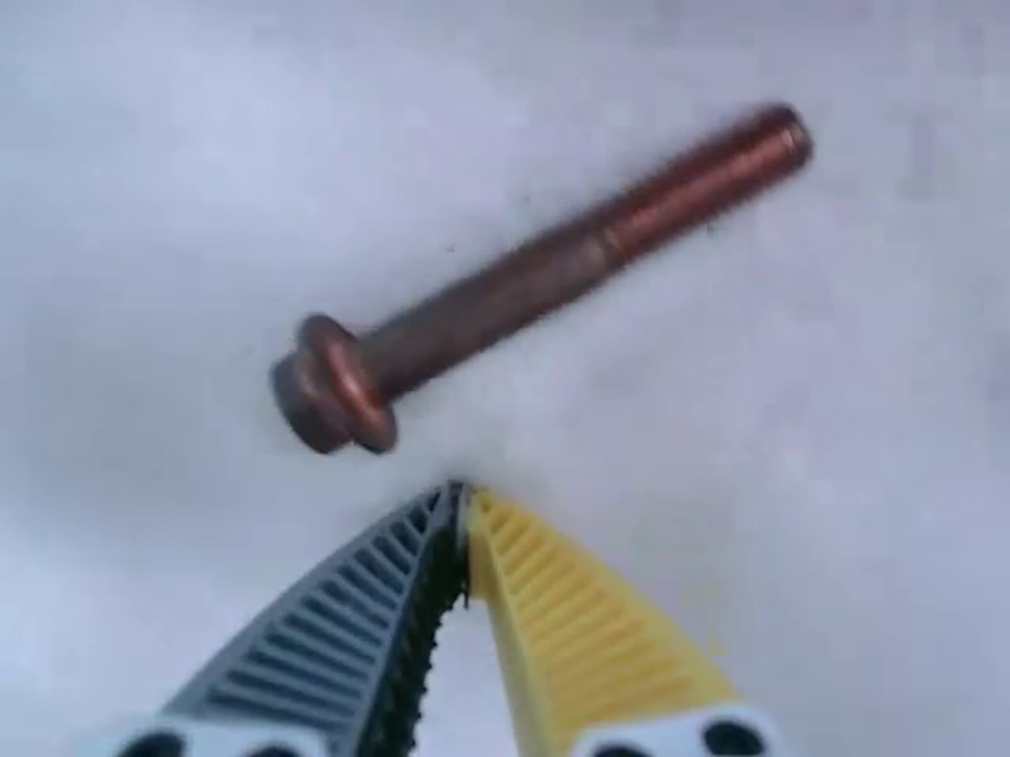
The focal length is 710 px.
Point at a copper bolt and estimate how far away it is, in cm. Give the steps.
Location: (537, 284)
Edge pixels: (283, 413), (760, 193)
Span in pixels = sqrt((760 - 283)**2 + (413 - 193)**2) = 525 px
Actual span ~ 8.5 cm
Distance = focal length * actual span / span in pixels = 710 * 8.5 / 525 = 11.5 cm
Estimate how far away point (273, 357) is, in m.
0.123
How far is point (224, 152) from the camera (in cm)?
11.0
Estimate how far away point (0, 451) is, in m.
0.131
